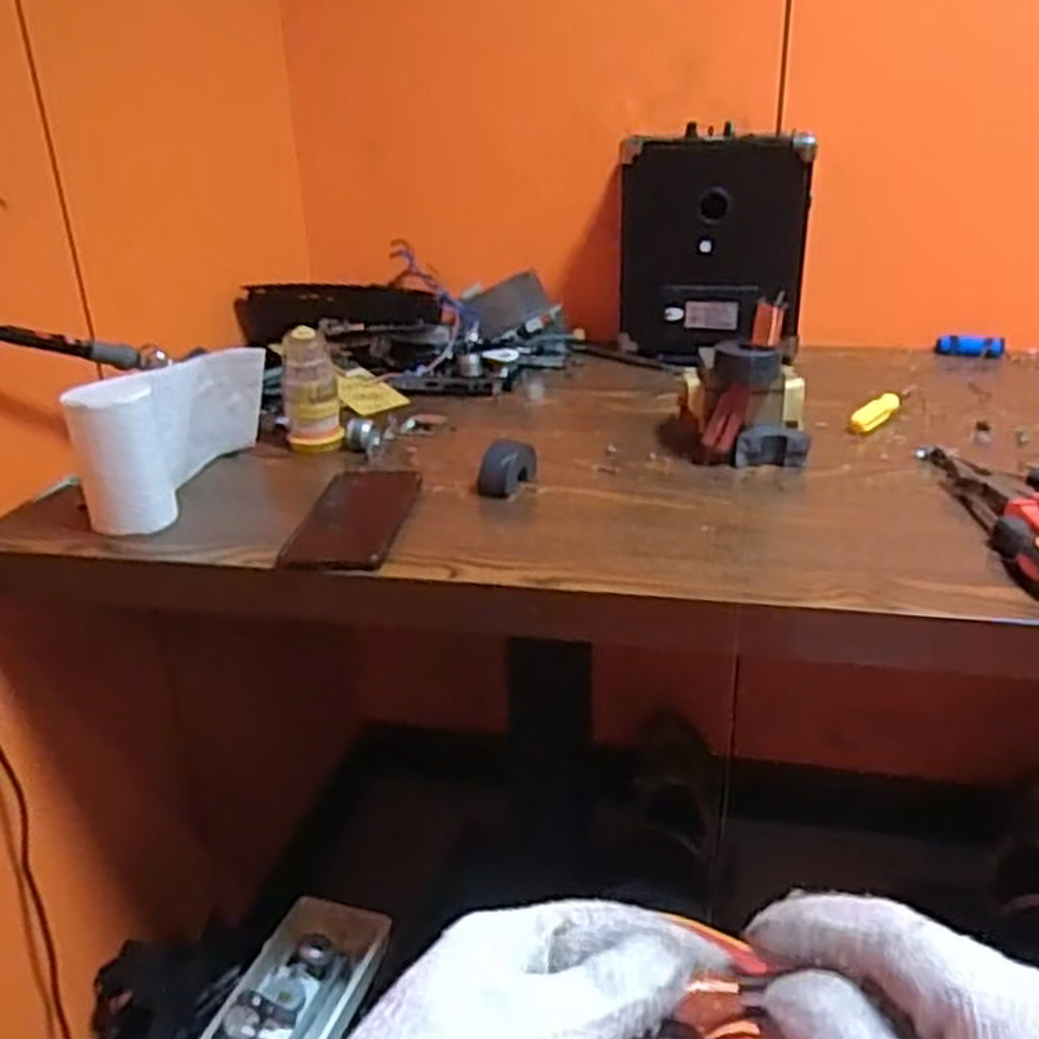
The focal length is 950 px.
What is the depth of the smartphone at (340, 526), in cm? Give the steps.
Edges: (276, 565), (419, 473)
Real size parallel to the image plane ~ 13.0 cm
Size in the image = sqrt((419 - 276)**2 + (565 - 473)**2) = 170 px
Distance from the camera = focal length * real size / size in the image = 950 * 13.0 / 170 = 72.6 cm
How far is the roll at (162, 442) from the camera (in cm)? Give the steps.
Edges: (64, 421), (265, 370)
Real size parallel to the image plane ~ 16.4 cm
Size in the image = sqrt((265 - 64)**2 + (421 - 370)**2) = 207 px
Distance from the camera = focal length * real size / size in the image = 950 * 16.4 / 207 = 75.3 cm
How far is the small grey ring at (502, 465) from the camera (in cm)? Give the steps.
Edges: (477, 469), (536, 468)
Real size parallel to the image plane ~ 4.8 cm
Size in the image = sqrt((536 - 477)**2 + (469 - 468)**2) = 59 px
Distance from the camera = focal length * real size / size in the image = 950 * 4.8 / 59 = 77.3 cm
